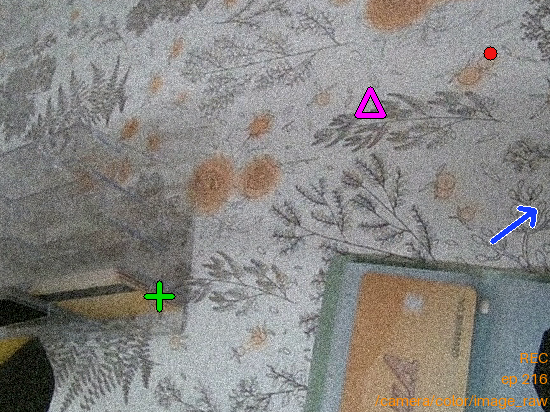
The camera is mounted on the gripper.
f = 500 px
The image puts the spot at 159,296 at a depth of 0.304 meters.
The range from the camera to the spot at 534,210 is 0.221 meters.
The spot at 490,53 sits 0.254 meters from the camera.
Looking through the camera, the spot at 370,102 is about 0.289 meters away.
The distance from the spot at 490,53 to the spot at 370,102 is 0.071 meters.
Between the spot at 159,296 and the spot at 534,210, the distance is 0.210 meters.
